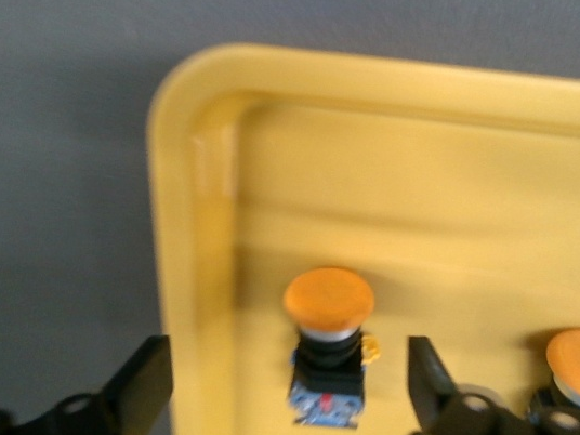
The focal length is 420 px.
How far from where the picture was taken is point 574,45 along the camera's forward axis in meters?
0.150

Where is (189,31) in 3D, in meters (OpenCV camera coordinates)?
(-0.040, -0.075, 0.168)

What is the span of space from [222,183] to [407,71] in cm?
8.9

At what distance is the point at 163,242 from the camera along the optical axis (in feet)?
0.578

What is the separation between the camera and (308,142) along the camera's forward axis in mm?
178

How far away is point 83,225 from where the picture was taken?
0.714 ft

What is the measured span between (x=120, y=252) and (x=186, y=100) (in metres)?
0.107

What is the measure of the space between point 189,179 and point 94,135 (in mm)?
64

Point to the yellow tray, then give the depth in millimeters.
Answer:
(446,182), 177 millimeters

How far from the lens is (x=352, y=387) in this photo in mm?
194

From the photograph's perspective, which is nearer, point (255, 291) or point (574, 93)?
point (574, 93)

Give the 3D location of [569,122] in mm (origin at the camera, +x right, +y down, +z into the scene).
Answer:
(96, -32, 138)

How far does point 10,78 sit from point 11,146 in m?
0.033

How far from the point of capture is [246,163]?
186 mm

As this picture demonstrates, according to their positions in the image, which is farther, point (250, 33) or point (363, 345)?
point (363, 345)

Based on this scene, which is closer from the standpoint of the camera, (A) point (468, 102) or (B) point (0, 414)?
(B) point (0, 414)

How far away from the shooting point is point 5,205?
0.717ft

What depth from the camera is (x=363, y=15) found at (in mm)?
156

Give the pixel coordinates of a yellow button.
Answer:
(329, 339)
